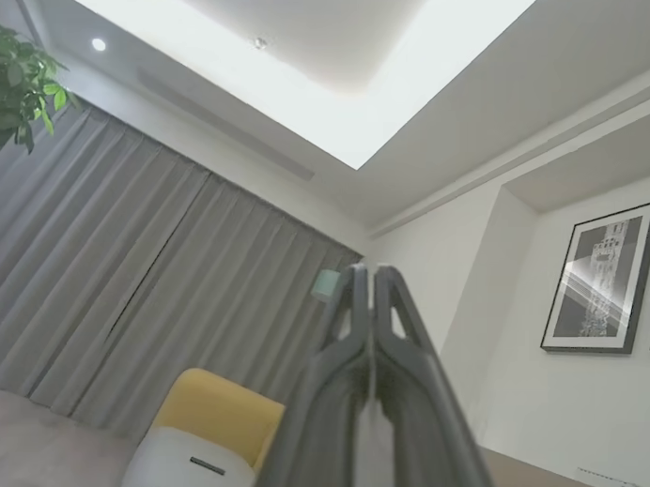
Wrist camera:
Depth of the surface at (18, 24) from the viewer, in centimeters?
Around 322.3 cm.
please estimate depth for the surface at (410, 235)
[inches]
Around 128.2 in.
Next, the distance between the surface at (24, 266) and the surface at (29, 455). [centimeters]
Around 154.5 cm.
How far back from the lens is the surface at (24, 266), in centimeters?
Around 337.2 cm.
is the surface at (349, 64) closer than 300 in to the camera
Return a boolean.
True
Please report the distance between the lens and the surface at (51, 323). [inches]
Around 131.6 in.
